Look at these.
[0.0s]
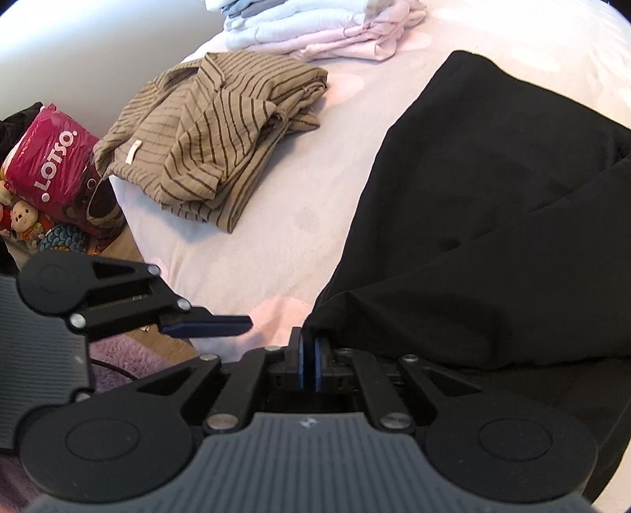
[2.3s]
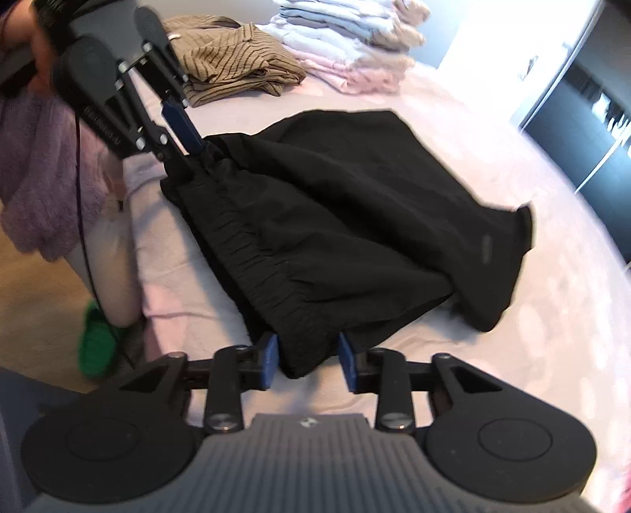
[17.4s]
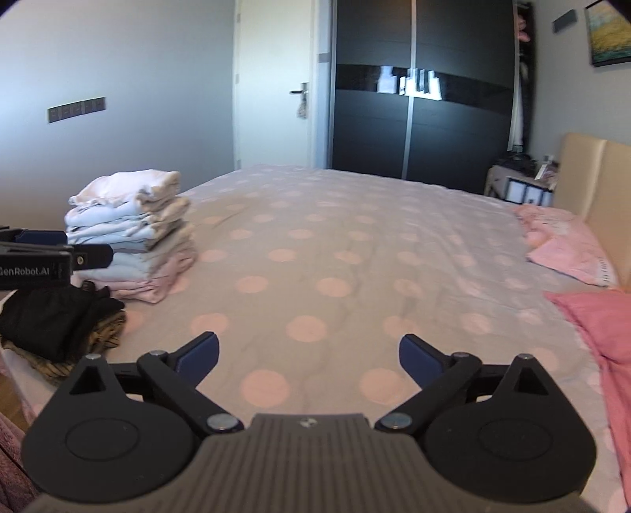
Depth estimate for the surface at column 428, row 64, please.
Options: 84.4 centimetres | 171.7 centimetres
171.7 centimetres
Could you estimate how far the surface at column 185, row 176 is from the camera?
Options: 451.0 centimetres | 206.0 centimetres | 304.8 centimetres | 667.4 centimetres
206.0 centimetres
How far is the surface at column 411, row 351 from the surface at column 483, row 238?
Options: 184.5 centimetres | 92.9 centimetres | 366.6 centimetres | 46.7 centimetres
92.9 centimetres
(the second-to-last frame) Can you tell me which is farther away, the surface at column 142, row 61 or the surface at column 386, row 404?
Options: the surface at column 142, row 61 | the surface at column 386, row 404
the surface at column 142, row 61
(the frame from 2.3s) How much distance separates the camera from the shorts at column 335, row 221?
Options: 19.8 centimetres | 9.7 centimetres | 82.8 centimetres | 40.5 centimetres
19.8 centimetres
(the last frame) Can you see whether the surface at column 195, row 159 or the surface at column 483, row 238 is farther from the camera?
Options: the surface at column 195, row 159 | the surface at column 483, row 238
the surface at column 195, row 159
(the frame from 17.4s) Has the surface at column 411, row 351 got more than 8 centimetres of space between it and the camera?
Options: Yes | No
Yes
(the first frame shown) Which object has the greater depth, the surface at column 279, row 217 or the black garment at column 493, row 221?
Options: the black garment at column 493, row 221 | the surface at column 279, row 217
the surface at column 279, row 217
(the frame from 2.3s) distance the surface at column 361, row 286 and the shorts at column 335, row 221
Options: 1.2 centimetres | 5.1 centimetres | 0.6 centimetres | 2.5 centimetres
5.1 centimetres
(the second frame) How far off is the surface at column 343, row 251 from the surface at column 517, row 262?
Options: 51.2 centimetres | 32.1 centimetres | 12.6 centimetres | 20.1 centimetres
20.1 centimetres
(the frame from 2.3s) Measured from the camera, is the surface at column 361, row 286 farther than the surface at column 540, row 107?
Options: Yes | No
No
